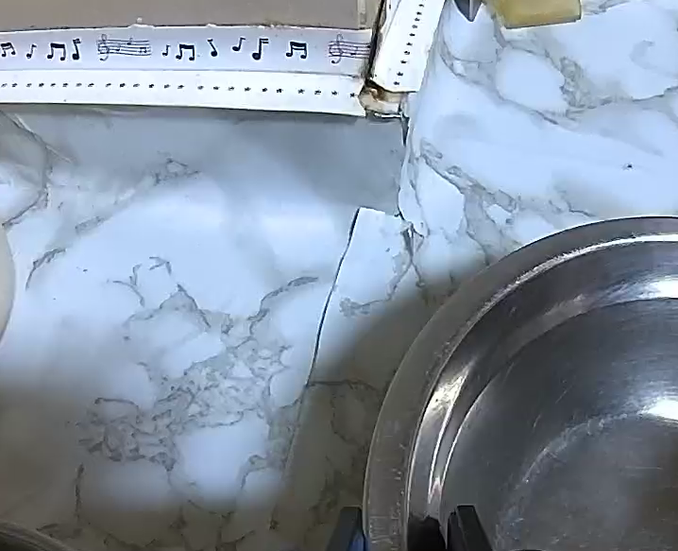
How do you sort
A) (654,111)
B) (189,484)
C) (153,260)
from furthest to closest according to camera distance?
(654,111) > (153,260) > (189,484)

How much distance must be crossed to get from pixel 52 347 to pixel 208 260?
68mm

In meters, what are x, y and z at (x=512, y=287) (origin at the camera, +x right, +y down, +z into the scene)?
(0.044, 0.003, 0.175)

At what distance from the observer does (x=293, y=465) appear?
21.5 centimetres

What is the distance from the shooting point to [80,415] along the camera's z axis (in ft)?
0.757

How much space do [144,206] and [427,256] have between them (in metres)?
0.118

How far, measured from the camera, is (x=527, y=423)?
0.609 ft

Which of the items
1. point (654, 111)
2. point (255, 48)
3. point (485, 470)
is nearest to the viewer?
point (485, 470)

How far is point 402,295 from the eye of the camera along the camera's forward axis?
0.825ft

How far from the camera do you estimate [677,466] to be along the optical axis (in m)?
0.189

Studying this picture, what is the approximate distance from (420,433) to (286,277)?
0.394 feet

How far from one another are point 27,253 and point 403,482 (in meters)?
0.205

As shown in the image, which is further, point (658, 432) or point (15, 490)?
point (15, 490)

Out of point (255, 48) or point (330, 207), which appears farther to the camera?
point (330, 207)

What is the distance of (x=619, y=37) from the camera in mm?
348

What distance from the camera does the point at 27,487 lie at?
215 mm

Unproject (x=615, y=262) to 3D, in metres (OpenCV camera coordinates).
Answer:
(0.076, -0.005, 0.185)

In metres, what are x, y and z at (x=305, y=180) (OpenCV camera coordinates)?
(-0.013, -0.036, 0.265)

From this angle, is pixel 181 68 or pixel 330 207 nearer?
pixel 181 68

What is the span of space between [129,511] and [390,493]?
10.8 centimetres

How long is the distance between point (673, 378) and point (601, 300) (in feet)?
0.121

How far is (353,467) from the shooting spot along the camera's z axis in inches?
8.41

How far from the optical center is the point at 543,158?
291 millimetres
